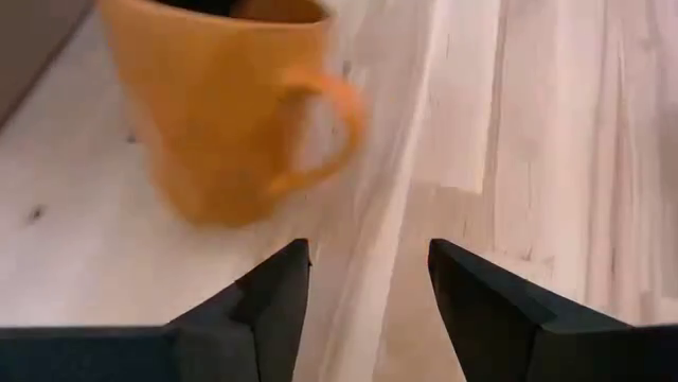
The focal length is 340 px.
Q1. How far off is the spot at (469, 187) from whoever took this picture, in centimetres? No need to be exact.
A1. 22 centimetres

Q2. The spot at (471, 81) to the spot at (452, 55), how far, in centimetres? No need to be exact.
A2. 3 centimetres

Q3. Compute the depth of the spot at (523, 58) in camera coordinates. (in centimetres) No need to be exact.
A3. 26 centimetres

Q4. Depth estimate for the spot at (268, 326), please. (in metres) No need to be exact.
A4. 0.06 metres

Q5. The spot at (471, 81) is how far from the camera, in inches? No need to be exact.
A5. 10 inches

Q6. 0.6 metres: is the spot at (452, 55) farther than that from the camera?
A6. no

